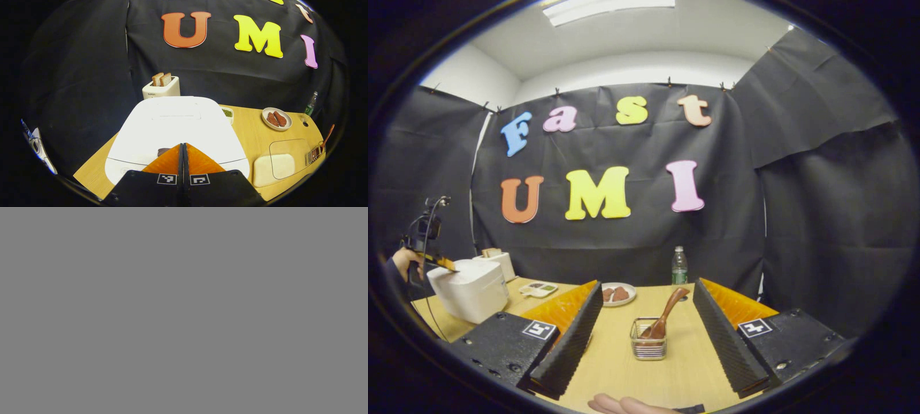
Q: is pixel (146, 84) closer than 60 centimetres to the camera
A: No.
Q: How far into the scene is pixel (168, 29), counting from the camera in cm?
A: 54.0 centimetres.
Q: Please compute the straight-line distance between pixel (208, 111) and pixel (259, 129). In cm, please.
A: 34.9 centimetres.
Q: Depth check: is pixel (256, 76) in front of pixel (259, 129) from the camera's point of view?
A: No.
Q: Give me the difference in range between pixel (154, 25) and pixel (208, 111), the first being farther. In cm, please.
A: 27.6 centimetres.
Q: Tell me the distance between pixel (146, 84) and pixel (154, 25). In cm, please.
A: 46.5 centimetres.
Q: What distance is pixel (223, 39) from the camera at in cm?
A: 51.6 centimetres.
